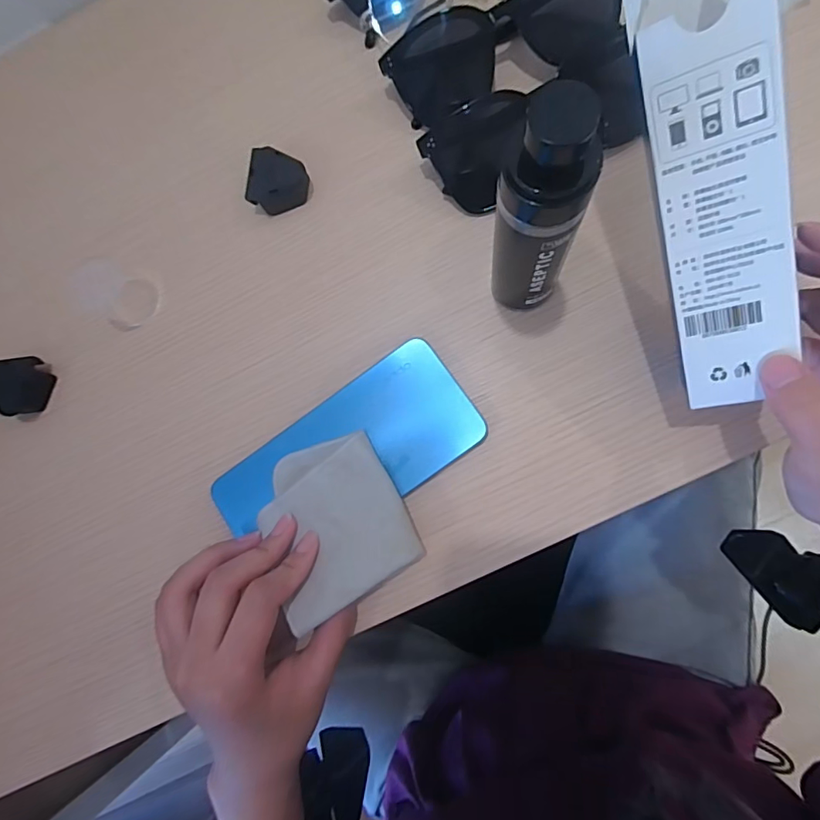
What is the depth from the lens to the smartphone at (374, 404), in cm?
28.4
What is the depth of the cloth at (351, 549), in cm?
26.5
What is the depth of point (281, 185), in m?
0.296
